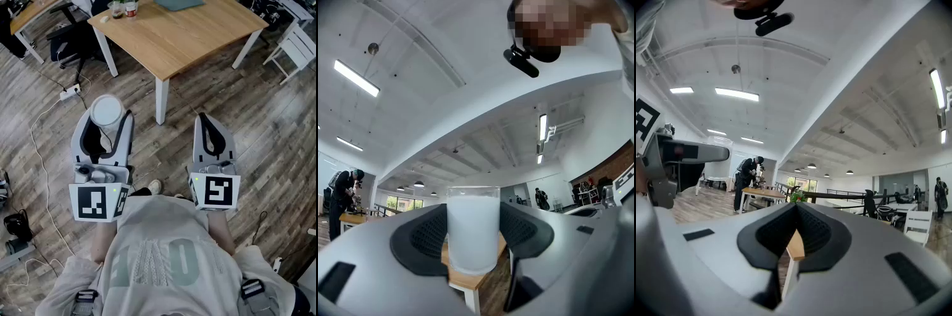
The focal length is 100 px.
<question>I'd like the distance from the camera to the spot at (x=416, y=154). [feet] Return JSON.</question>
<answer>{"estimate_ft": 5.9}</answer>
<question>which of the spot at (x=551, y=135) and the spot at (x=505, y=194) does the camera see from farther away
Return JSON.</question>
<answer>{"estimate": "spot at (x=505, y=194)"}</answer>
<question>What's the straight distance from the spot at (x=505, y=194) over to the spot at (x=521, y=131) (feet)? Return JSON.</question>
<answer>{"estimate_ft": 17.7}</answer>
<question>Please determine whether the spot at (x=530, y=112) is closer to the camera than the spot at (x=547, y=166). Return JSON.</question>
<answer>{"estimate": true}</answer>
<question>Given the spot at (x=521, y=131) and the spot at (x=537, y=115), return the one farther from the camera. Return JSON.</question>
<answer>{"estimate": "spot at (x=521, y=131)"}</answer>
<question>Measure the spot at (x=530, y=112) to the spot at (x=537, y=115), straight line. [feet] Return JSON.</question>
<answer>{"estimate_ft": 1.2}</answer>
